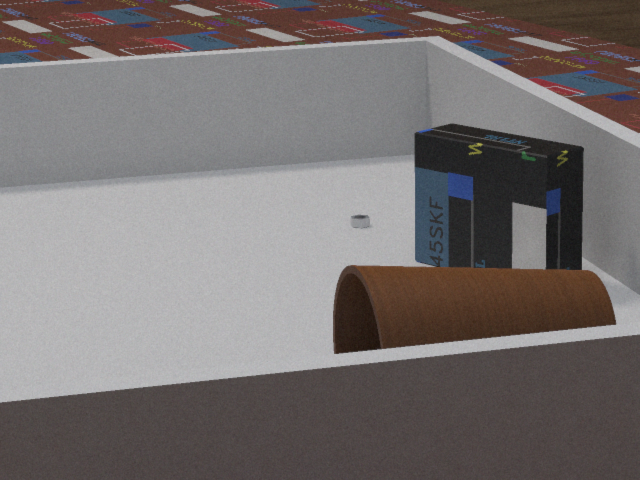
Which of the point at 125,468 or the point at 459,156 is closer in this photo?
the point at 125,468

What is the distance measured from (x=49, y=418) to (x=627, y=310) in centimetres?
39.3

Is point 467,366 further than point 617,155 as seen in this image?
No

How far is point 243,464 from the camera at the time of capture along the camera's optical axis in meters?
0.672

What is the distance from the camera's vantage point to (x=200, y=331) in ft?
3.109

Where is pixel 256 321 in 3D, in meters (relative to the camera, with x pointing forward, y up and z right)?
(0.961, -0.038, -0.030)

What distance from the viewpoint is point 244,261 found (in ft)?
3.481

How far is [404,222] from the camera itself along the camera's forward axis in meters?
1.131

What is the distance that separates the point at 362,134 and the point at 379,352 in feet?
1.981

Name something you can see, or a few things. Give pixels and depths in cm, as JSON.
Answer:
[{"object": "box", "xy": [497, 200], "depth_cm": 100.6}]

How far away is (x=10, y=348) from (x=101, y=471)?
10.99 inches

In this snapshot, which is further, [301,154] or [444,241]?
[301,154]

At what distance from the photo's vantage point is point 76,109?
4.028 feet

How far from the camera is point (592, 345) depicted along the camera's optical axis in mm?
696

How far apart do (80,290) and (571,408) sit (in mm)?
378

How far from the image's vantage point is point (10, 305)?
0.993m

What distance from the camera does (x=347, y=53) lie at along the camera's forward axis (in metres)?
1.265

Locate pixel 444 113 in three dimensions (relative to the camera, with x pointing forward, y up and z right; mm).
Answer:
(1253, 77, 76)
